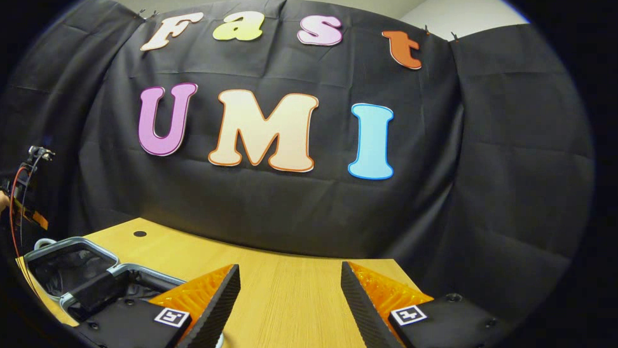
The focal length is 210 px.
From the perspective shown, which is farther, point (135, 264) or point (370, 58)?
point (370, 58)

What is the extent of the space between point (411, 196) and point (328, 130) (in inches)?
16.79

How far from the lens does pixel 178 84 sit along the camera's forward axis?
59.1 cm

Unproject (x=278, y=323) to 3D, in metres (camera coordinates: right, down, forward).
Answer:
(-0.060, 0.382, 0.337)

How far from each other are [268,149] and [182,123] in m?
0.33

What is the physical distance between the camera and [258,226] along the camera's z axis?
0.66 meters

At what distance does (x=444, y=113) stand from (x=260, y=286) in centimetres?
100.0

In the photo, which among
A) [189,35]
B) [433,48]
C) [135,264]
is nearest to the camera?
[135,264]

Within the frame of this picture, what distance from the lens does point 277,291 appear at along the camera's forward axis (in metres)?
0.47

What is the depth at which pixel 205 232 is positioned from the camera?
652 mm

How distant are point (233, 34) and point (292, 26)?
25.8 cm

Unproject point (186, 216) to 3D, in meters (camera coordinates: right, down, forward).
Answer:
(-0.446, 0.178, 0.635)

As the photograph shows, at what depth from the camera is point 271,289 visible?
0.47 metres

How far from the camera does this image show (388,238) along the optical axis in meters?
0.73

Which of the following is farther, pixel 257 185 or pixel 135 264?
pixel 257 185

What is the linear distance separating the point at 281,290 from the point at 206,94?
75.9 cm

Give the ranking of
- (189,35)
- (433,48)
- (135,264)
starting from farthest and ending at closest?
1. (433,48)
2. (189,35)
3. (135,264)

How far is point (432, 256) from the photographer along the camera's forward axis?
76.4cm

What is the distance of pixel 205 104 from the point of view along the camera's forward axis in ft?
2.00

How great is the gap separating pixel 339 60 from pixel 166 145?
0.74 m

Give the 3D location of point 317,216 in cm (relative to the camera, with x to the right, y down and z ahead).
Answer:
(3.1, 16.4, 67.9)

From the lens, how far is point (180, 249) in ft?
1.76
